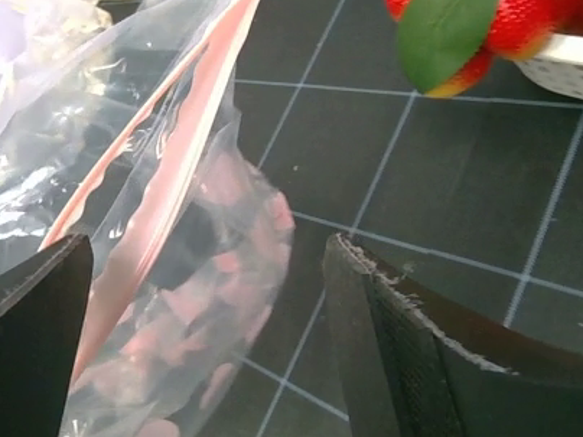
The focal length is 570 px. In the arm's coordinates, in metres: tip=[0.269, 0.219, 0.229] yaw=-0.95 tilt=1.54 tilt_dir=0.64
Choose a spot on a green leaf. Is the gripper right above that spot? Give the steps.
Green leaf: at (446, 20)
Spot straight below the gripper: (462, 423)
Offset right in the picture ≈ 0.069 m (as if seen from straight overhead; perspective puts the point's pixel left of the landing spot)
Offset up in the picture ≈ 0.138 m
Picture right, in the arm's axes = (cos(yaw), sin(yaw)) = (cos(-0.95), sin(-0.95)) = (0.582, -0.813)
Picture up, in the arm's axes = (-sin(yaw), cos(yaw)) = (0.813, 0.582)
Move = offset right × picture right + offset up × picture up = 0.069 × (0.582, -0.813) + 0.138 × (0.813, 0.582) = (0.152, 0.024) m
New position = tip + move = (0.269, 0.219) + (0.152, 0.024) = (0.421, 0.243) m
Distance to move = √(0.152² + 0.024²) = 0.154 m
Lined up (within 0.02 m)? 0.154 ≥ 0.02, so no
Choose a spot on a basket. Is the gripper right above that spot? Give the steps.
Basket: at (567, 56)
Spot straight below the gripper: (462, 423)
Offset right in the picture ≈ 0.107 m
Offset up in the picture ≈ 0.118 m
Picture right, in the arm's axes = (cos(yaw), sin(yaw)) = (cos(-0.95), sin(-0.95)) = (0.582, -0.813)
Picture up, in the arm's axes = (-sin(yaw), cos(yaw)) = (0.813, 0.582)
Move = offset right × picture right + offset up × picture up = 0.107 × (0.582, -0.813) + 0.118 × (0.813, 0.582) = (0.158, -0.018) m
New position = tip + move = (0.269, 0.219) + (0.158, -0.018) = (0.427, 0.201) m
Distance to move = √(0.158² + (-0.018)²) = 0.159 m
Lined up (within 0.02 m)? 0.159 ≥ 0.02, so no
